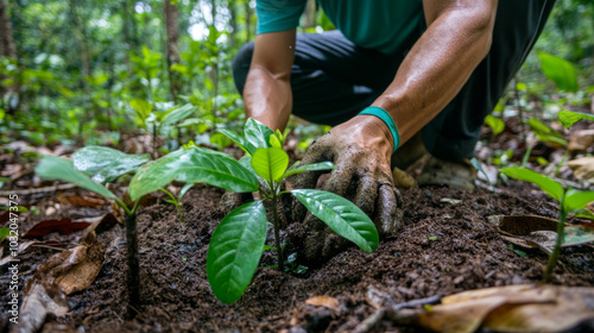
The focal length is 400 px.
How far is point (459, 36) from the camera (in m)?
0.56
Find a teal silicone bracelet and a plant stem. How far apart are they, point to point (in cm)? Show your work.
Teal silicone bracelet: at (385, 120), depth ≈ 52.6 cm
Plant stem: at (132, 264), depth ≈ 33.8 cm
Offset in the image plane ≈ 29.5 cm
Depth offset = 52.6 - 33.8 = 18.8 cm
Total distance = sqrt(offset in the image plane^2 + depth offset^2) = sqrt(29.5^2 + 18.8^2) = 35.0 cm
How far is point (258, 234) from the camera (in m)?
0.32
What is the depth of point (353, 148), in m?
0.47
